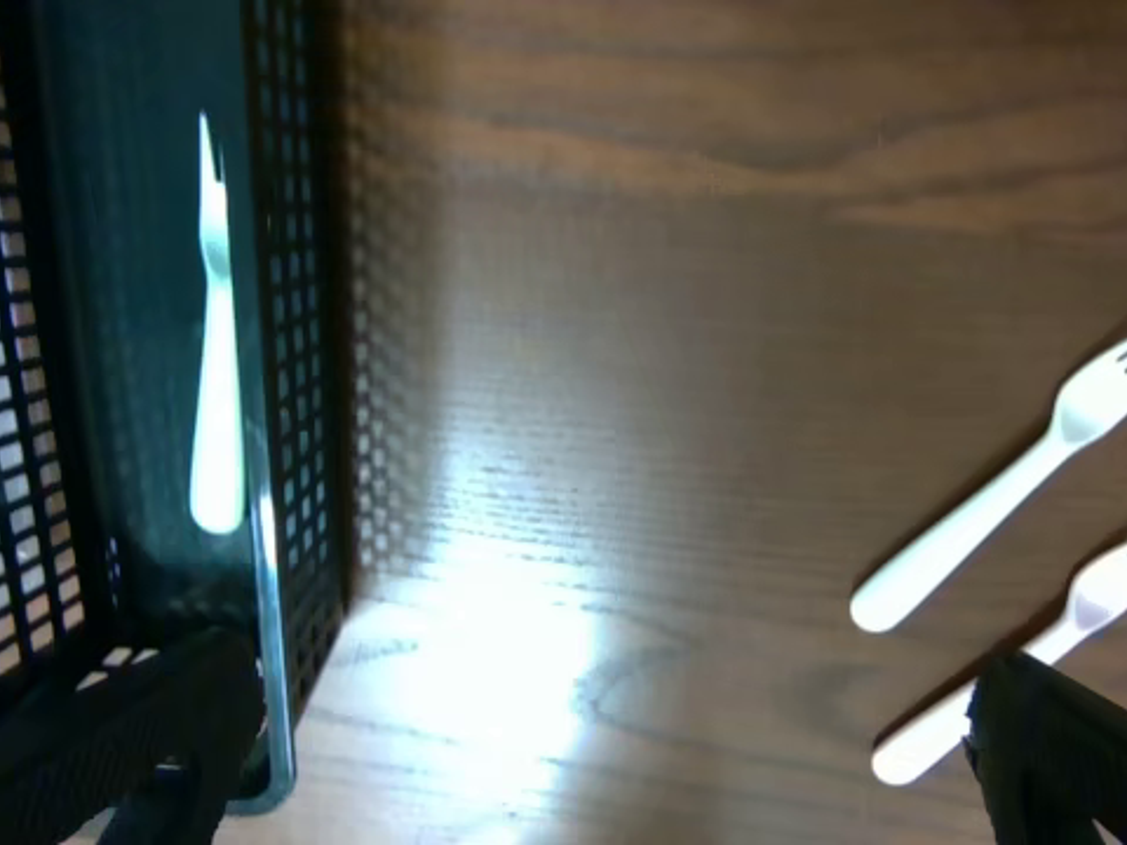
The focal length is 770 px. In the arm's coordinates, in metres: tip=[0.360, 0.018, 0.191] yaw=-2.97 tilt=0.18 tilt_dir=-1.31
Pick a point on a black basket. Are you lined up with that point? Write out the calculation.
Black basket: pixel (55, 571)
Spot straight below the gripper: (620, 380)
Error right in the image ~ -0.220 m
Error up in the image ~ -0.073 m
Image right, in the arm's axes = (cos(yaw), sin(yaw)) = (cos(-2.97), sin(-2.97)) = (-0.985, -0.171)
Image up, in the arm's axes = (-sin(yaw), cos(yaw)) = (0.171, -0.985)
Move = error right * image right + error up * image up = -0.220 * (-0.985, -0.171) + (-0.073) * (0.171, -0.985) = (0.204, 0.110) m
New position = tip + move = (0.360, 0.018) + (0.204, 0.110) = (0.564, 0.128) m
Distance to move = sqrt(0.204**2 + 0.110**2) = 0.232 m
Lined up (within 0.02 m)? 0.232 >= 0.02, so no
